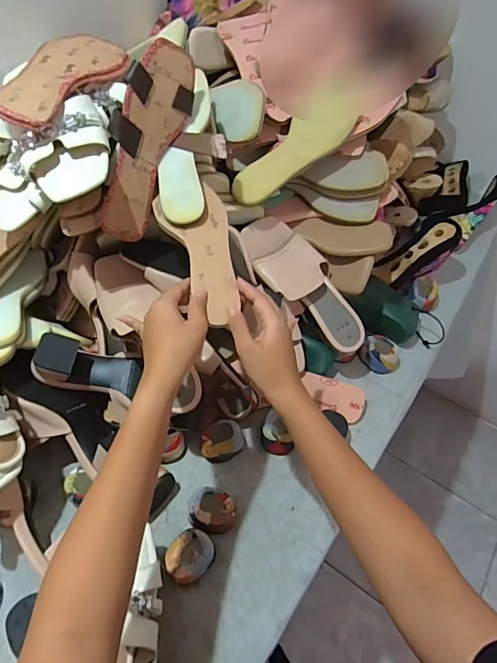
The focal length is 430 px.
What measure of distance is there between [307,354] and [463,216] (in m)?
0.468

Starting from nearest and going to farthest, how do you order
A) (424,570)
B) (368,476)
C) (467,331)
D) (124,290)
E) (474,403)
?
(424,570) → (368,476) → (124,290) → (467,331) → (474,403)

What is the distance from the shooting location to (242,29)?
0.661 meters

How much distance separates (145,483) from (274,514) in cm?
27.8

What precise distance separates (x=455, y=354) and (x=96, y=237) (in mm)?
1048

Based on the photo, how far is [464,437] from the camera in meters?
1.400

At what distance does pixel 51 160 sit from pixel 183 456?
16.32 inches

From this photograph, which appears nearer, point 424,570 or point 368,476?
point 424,570

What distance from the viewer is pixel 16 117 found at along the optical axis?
440 millimetres

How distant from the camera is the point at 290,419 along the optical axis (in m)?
0.408

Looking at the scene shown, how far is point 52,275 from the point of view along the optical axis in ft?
2.336

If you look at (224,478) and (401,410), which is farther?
(401,410)

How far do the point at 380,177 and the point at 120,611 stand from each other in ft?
1.985

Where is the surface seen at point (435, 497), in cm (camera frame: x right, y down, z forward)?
(56.1, 49.8, 128.2)

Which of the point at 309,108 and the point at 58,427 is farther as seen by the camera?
the point at 309,108

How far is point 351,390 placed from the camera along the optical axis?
25.53 inches

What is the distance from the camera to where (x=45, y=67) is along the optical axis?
19.54 inches

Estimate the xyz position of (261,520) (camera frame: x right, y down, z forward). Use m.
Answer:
(0.017, 0.248, 0.563)

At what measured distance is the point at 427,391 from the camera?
1.447 m

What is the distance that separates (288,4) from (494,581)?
1440 millimetres

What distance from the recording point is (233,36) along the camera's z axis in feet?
2.157

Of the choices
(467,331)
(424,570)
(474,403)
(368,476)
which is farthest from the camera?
(474,403)

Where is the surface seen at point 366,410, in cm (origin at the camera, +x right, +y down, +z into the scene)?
(17.9, 12.0, 65.0)
